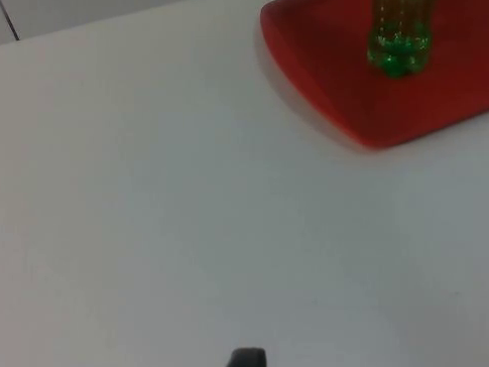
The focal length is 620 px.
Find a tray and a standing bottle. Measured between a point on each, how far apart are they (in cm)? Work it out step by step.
Tray: at (360, 118), depth ≈ 57.2 cm
Standing bottle: at (400, 18), depth ≈ 56.9 cm
Offset across the image ≈ 9.7 cm
Depth offset = 57.2 - 56.9 = 0.3 cm
Distance = sqrt(offset across the image^2 + depth offset^2) = sqrt(9.7^2 + 0.3^2) = 9.7 cm
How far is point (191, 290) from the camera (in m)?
0.474
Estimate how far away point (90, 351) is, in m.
0.447
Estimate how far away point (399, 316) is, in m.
0.447
